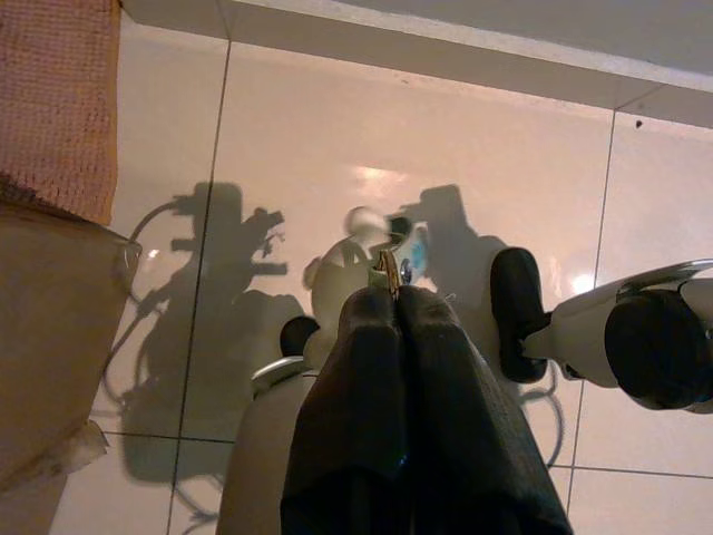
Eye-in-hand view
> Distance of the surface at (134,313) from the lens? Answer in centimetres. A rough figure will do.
Around 61 cm.
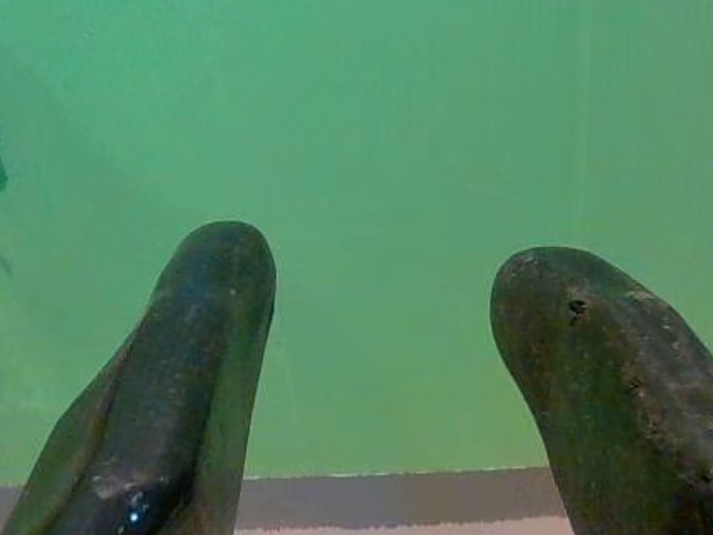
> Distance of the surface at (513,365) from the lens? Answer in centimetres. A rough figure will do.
Around 10 cm.
